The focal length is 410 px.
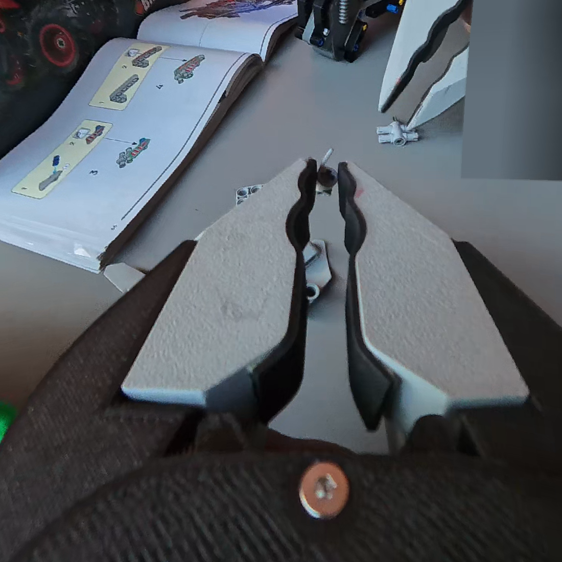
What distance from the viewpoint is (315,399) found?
179 mm

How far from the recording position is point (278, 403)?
0.267 feet

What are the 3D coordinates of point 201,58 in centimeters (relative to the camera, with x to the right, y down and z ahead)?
(-5.9, -16.7, 28.9)

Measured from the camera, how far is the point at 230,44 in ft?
1.025

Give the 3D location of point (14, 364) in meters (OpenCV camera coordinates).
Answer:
(-0.118, 0.033, 0.213)

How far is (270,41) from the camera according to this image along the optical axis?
0.989 feet

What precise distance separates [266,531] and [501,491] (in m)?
0.028

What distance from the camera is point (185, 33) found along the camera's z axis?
1.069 ft

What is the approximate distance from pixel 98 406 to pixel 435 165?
0.216 metres

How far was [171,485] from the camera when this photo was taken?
0.058 m

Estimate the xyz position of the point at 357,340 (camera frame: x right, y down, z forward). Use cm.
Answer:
(1.4, 1.0, 7.5)

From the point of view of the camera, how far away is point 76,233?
0.238 meters

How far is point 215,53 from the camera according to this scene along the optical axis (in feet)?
0.960

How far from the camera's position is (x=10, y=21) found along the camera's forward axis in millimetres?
258

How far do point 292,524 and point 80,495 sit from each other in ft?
0.092
